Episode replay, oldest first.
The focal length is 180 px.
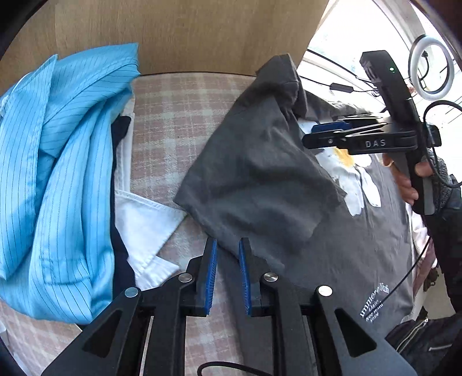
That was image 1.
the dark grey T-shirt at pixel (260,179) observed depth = 0.16 m
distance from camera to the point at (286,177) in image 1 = 0.17 m
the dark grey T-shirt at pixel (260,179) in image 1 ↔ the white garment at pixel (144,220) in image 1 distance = 0.11 m
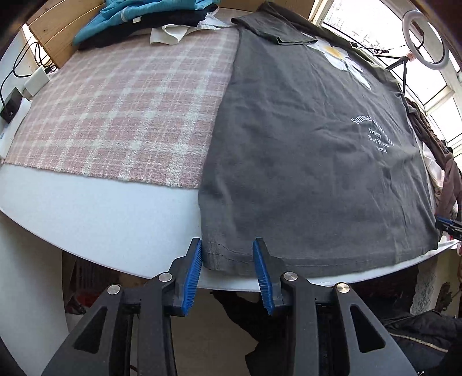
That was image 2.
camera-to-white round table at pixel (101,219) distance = 0.14 m
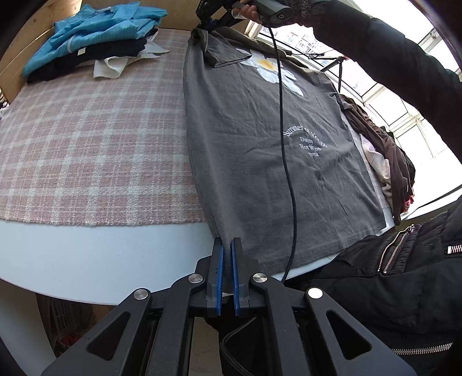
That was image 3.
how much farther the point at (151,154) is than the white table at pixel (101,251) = 0.05 m
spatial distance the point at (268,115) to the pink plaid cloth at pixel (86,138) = 0.25 m
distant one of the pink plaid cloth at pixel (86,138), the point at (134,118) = the point at (134,118)
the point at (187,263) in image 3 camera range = 0.16 m
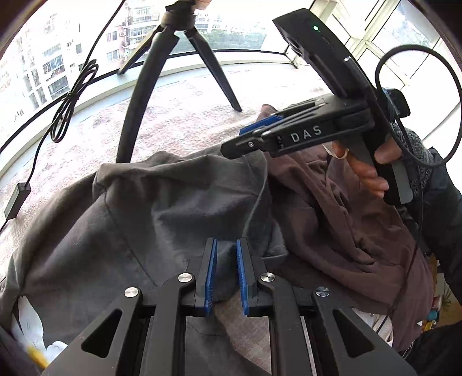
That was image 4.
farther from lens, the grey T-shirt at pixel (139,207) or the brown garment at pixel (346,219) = the brown garment
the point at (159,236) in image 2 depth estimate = 0.14 m
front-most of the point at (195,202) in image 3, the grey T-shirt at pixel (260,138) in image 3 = the point at (195,202) in image 3
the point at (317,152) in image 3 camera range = 0.26 m
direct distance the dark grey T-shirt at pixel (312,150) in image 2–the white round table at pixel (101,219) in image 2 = 0.24 m
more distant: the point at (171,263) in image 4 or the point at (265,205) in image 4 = the point at (265,205) in image 4
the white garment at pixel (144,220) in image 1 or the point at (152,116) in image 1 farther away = the point at (152,116) in image 1
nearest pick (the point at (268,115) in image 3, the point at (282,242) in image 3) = the point at (282,242) in image 3
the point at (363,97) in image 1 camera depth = 0.37 m
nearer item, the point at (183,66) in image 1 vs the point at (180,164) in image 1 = the point at (180,164) in image 1
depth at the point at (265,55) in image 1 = 0.21 m
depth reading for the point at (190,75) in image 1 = 0.21 m
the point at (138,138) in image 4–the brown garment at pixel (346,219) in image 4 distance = 0.27 m
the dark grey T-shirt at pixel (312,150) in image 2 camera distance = 0.18 m
